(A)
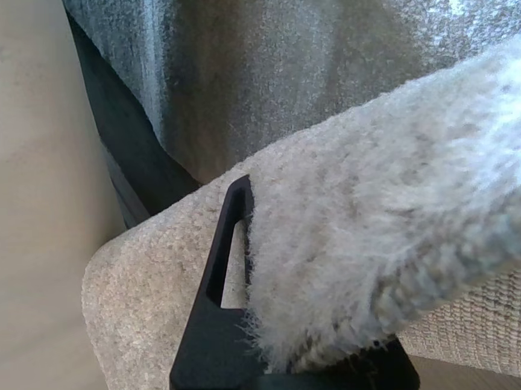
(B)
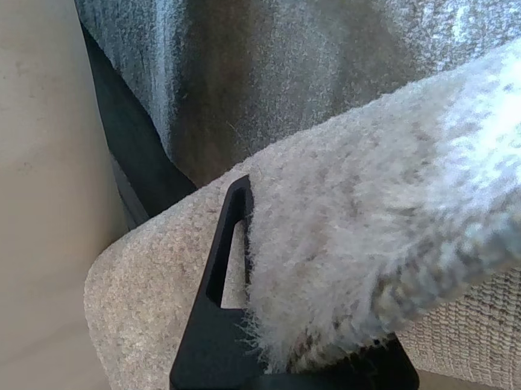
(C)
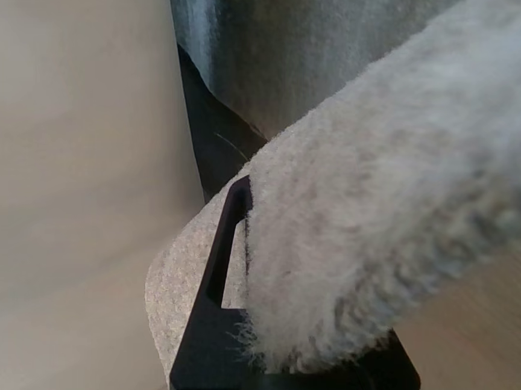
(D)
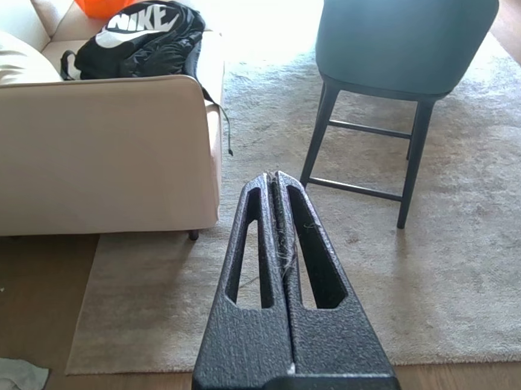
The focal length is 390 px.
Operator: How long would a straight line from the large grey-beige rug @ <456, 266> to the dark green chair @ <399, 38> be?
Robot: approx. 77.4 cm
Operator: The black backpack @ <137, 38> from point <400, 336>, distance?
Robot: approx. 121.2 cm
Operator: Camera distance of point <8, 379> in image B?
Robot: approx. 29.7 cm
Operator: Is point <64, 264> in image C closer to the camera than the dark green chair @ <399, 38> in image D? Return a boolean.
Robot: true
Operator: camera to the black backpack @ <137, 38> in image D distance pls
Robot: approx. 121.9 cm
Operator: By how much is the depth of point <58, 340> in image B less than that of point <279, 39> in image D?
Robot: 195.7 cm
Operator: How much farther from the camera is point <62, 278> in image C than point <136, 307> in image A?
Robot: 13.6 cm
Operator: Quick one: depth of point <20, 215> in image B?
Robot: approx. 19.6 cm
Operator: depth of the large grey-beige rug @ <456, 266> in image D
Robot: approx. 129.4 cm
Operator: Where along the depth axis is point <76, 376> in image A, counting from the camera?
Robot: approx. 37.7 cm
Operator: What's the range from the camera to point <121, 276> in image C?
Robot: approx. 34.2 cm
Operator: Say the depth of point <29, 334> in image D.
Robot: approx. 112.7 cm
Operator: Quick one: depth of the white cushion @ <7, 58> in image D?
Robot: approx. 101.2 cm
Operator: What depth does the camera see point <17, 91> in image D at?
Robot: approx. 80.6 cm
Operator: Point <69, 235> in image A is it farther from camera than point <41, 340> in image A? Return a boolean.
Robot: false
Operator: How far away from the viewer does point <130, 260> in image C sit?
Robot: approx. 34.0 cm
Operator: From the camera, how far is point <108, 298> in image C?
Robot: approx. 35.6 cm
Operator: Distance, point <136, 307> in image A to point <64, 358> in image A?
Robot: approx. 21.5 cm
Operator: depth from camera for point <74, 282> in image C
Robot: approx. 32.7 cm
